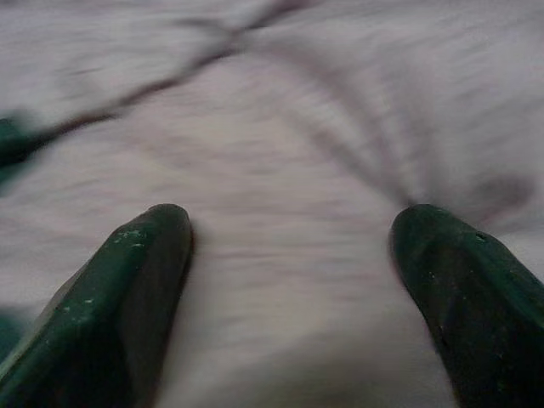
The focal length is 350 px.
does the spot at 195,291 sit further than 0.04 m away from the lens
Yes
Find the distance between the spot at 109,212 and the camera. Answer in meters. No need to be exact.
It's roughly 0.11 m from the lens.
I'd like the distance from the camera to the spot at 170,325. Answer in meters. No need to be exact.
0.08 m.
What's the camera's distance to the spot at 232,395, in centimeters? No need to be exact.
Around 8 cm.
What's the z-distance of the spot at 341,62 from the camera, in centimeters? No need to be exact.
Somewhere near 12 cm.
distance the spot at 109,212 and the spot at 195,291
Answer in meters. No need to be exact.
Looks like 0.04 m.
